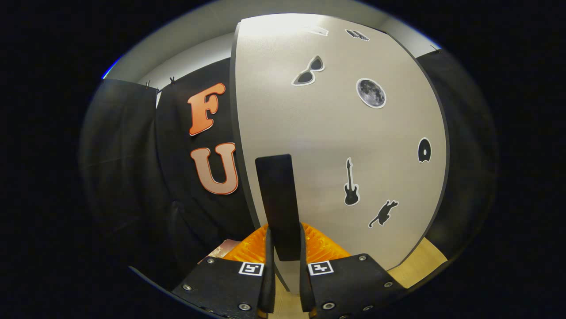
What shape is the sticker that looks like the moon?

Round

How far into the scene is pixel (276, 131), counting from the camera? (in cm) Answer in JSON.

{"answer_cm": 15.6}

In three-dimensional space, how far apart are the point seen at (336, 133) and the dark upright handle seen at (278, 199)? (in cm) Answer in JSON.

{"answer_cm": 10.2}

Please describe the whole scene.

A wide, rounded view shows a gripper in front of a pale panel decorated with black and grey stickers. A dark upright bar stands near the gripper's jaws. Dark cloth hangs around the panel, with big orange and pinkish letters on the left.

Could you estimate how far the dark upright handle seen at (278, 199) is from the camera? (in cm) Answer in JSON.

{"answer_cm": 11.9}

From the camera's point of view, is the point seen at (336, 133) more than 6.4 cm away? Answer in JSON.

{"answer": true}

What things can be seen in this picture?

A pale panel with stickers on it, a dark upright bar, two large letters on dark cloth, and the gripper's jaws with printed markers.

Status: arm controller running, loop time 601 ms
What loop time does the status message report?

601 ms

